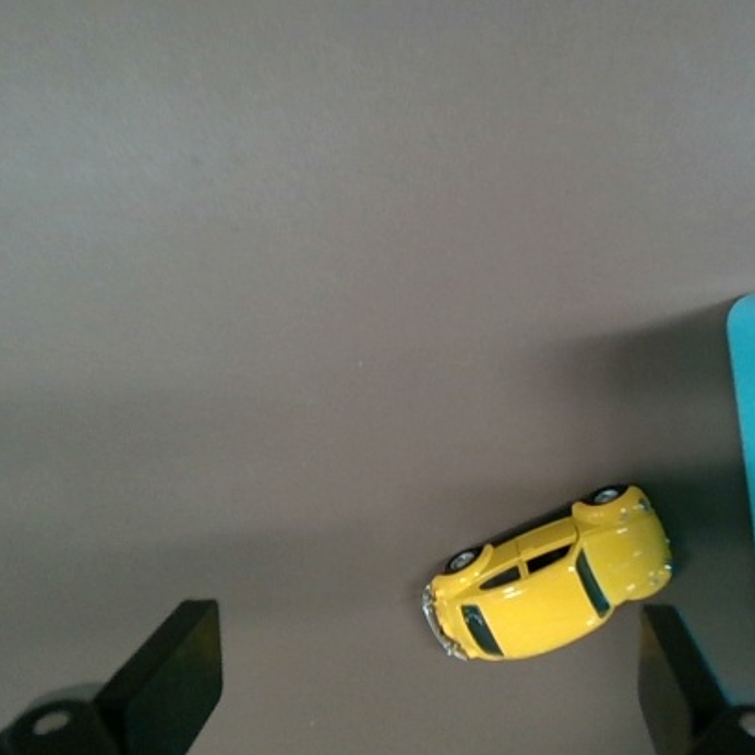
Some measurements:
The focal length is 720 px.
**Question:** Estimate how far from the lens the yellow beetle car is.
**Answer:** 0.289 meters

**Question:** narrower than 0.08 meters, the yellow beetle car? True or false?
**Answer:** true

**Question:** What is the length of the yellow beetle car at its widest or tallest, whichever is longer?
**Answer:** 0.110 meters

